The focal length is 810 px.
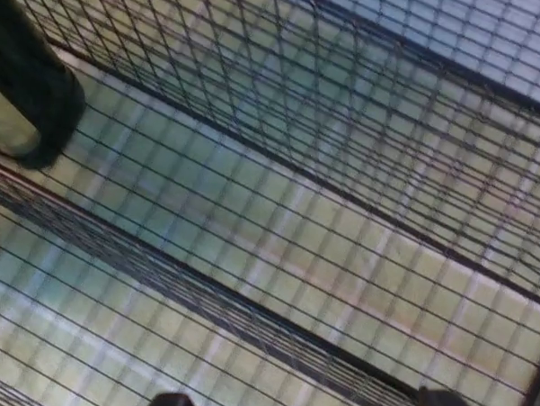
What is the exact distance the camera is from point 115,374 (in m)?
0.380

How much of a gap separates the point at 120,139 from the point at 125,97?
22 millimetres

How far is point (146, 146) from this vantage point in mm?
410

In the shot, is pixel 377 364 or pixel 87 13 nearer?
pixel 377 364

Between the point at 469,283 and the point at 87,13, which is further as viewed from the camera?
the point at 87,13

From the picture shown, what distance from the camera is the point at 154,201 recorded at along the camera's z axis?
402 millimetres

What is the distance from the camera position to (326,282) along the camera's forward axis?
1.267ft

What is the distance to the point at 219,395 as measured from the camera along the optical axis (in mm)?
375

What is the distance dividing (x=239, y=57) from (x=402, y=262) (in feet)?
0.438

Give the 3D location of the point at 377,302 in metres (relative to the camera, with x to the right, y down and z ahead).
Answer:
(0.051, 0.047, 0.382)

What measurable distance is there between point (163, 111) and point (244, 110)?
0.041 metres

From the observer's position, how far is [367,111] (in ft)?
1.334

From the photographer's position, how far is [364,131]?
0.404 meters

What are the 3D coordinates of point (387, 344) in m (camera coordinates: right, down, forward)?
(0.055, 0.066, 0.377)

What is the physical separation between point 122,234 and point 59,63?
8.9 cm

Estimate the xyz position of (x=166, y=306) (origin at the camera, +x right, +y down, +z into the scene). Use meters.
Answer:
(-0.049, 0.049, 0.388)

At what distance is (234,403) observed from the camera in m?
0.374

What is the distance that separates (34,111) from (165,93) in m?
0.098

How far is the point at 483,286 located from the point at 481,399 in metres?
0.052

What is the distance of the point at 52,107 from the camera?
34.3 cm
